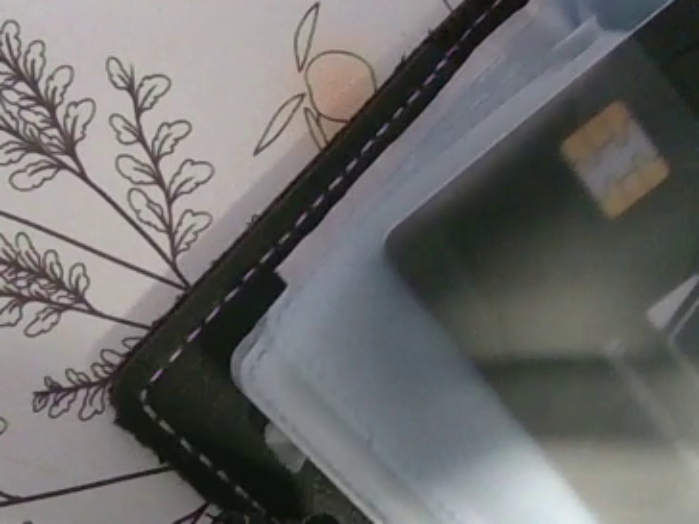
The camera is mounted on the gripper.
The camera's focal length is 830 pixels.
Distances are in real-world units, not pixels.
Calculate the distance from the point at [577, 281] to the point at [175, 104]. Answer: Roughly 2.0 in.
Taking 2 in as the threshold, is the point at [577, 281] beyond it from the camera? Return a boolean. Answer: True
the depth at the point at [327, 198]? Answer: Approximately 3.9 in.
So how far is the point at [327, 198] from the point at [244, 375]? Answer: Approximately 0.9 in.
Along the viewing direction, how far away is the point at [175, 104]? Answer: The camera is 3.7 in from the point at [175, 104].
